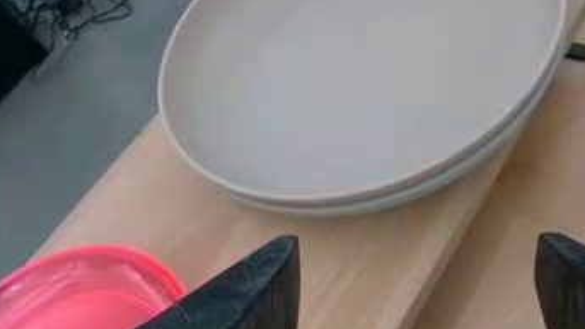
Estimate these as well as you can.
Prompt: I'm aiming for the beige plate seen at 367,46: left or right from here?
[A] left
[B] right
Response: [A]

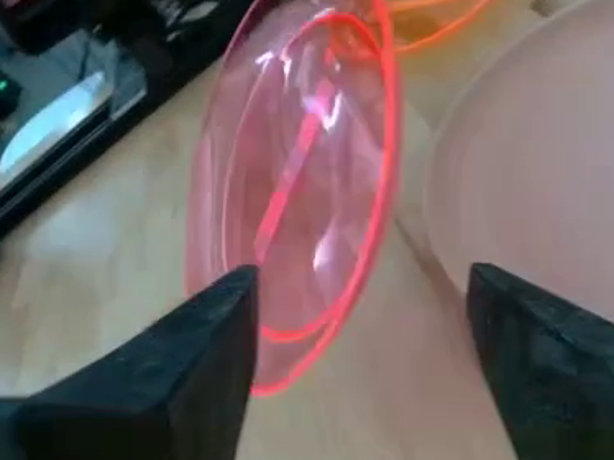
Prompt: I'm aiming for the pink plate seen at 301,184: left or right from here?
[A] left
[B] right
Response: [A]

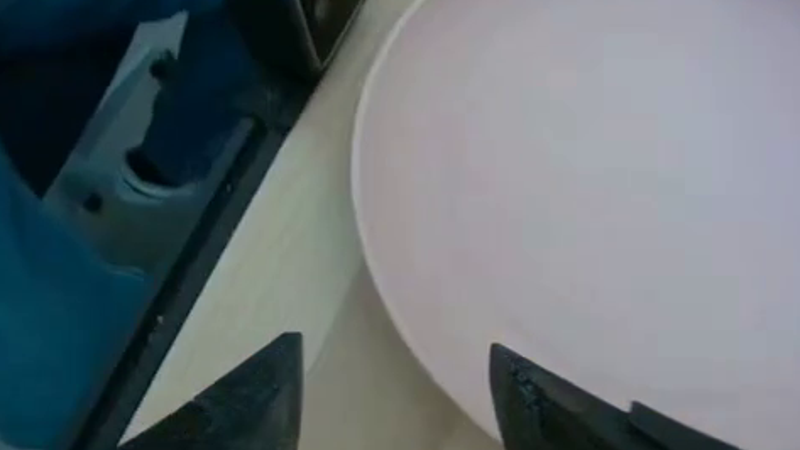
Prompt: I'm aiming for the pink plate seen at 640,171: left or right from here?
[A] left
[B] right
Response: [B]

